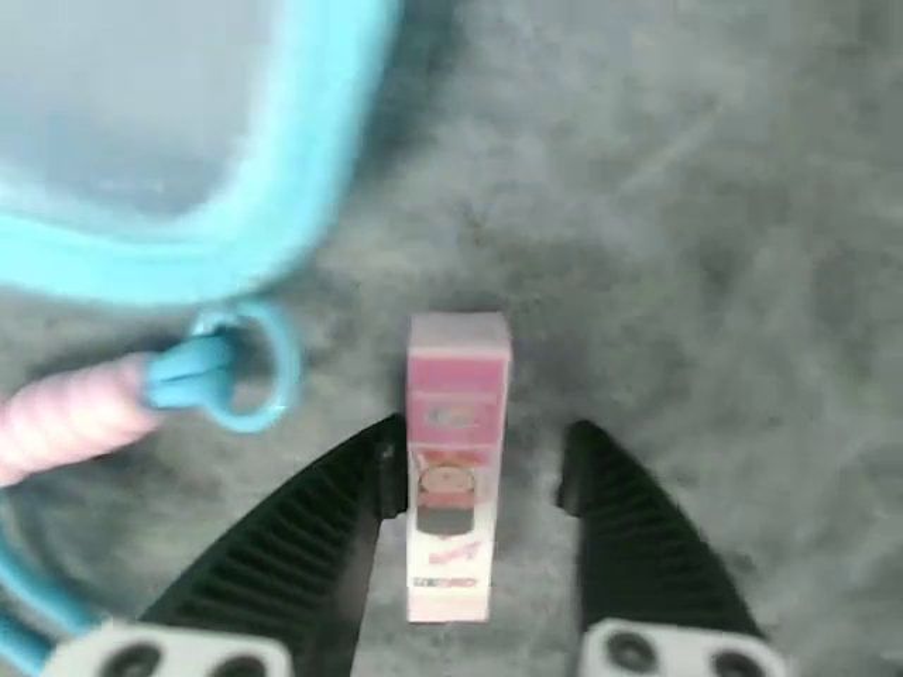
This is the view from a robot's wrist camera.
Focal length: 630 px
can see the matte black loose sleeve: no
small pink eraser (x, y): (455,452)
